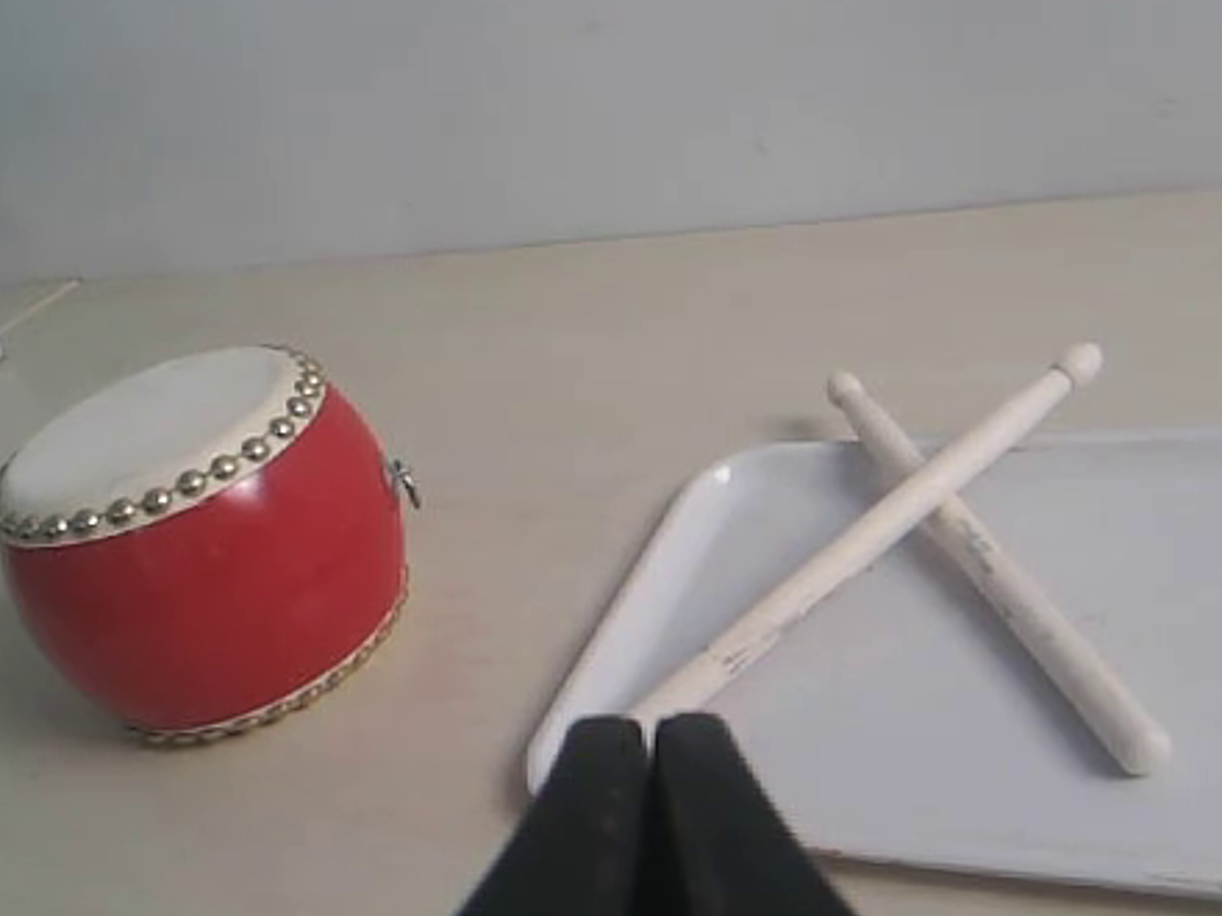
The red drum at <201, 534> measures 13.1 centimetres across.
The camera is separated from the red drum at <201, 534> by 44.1 centimetres.
